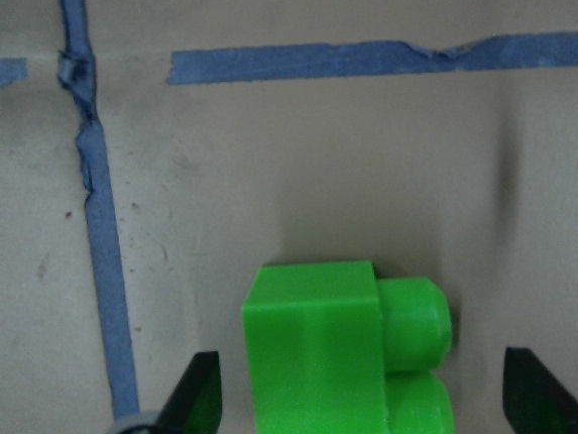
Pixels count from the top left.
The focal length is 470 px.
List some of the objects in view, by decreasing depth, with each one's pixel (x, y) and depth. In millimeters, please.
1. blue tape strip: [11, 70], 149 mm
2. green toy block: [332, 348], 128 mm

